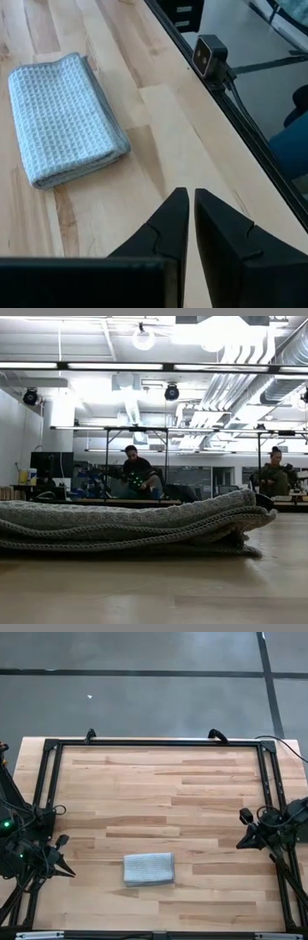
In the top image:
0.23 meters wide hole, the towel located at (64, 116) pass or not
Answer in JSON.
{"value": true}
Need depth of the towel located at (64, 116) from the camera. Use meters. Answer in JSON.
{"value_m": 0.324}
